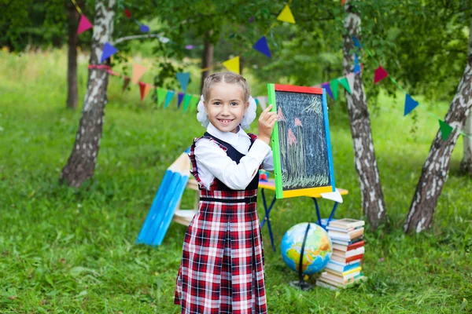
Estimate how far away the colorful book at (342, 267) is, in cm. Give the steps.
Edges: (326, 265), (359, 266)
Physical span: about 28.9 cm
Span in the image = sqrt((359 - 326)^2 + (266 - 265)^2) = 33 px
Focal length: about 500 px
Depth = focal length * physical span / span in the image = 500 * 28.9 / 33 = 437.9 cm
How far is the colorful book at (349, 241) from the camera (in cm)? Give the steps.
Edges: (331, 242), (363, 239)
Physical span: about 28.5 cm
Span in the image = sqrt((363 - 331)^2 + (242 - 239)^2) = 32 px
Depth = focal length * physical span / span in the image = 500 * 28.5 / 32 = 445.3 cm
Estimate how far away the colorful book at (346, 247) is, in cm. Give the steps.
Edges: (332, 247), (364, 244)
Physical span: about 27.7 cm
Span in the image = sqrt((364 - 332)^2 + (247 - 244)^2) = 32 px
Depth = focal length * physical span / span in the image = 500 * 27.7 / 32 = 432.8 cm
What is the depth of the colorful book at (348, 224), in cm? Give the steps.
Edges: (328, 223), (364, 223)
Physical span: about 32.4 cm
Span in the image = 364 - 328 = 36 px
Depth = focal length * physical span / span in the image = 500 * 32.4 / 36 = 450.0 cm
